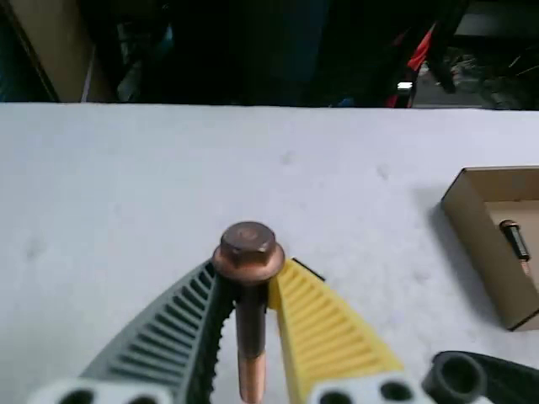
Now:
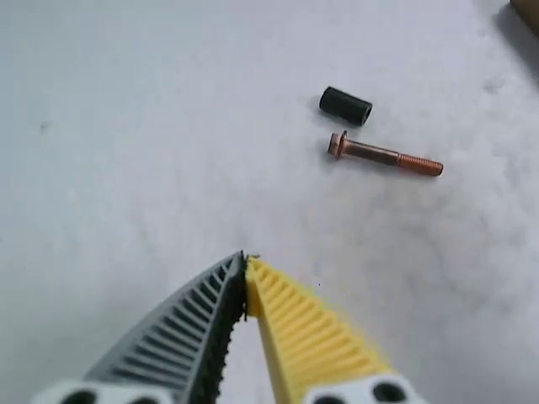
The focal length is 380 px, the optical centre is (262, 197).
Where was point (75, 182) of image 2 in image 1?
[46, 329]
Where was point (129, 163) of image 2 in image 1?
[100, 316]
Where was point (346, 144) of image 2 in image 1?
hidden
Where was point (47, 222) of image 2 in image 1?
[12, 367]
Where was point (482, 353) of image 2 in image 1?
out of view
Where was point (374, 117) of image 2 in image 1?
hidden
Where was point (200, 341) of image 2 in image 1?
on the gripper
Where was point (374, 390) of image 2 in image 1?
on the gripper
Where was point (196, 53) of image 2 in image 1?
[177, 220]
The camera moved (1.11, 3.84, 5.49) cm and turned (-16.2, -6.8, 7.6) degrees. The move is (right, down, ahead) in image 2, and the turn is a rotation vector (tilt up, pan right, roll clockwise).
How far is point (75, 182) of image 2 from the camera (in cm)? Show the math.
Match in image 1: (46, 329)
Lens distortion: small
Without the rotation = (46, 329) rotated by (16.2, 6.8, -7.6) degrees = (123, 234)
Parallax in y = 234 - 182 = 52 px
Pixels from centre = 234 - 197 = 37 px
Depth = (focal length * move down - pixels from centre * move ahead) / parallax = (380 * 3.84 - 37 * 5.49) / 52 = (1459.2 - 203.13) / 52 = 1256.07 / 52 = 24.2 cm
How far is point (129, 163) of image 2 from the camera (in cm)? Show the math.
Match in image 1: (100, 316)
Lens distortion: small
Without the rotation = (100, 316) rotated by (16.2, 6.8, -7.6) degrees = (166, 218)
Parallax in y = 218 - 163 = 55 px
Pixels from centre = 218 - 197 = 21 px
Depth = (focal length * move down - pixels from centre * move ahead) / parallax = (380 * 3.84 - 21 * 5.49) / 55 = (1459.2 - 115.29) / 55 = 1343.91 / 55 = 24.4 cm
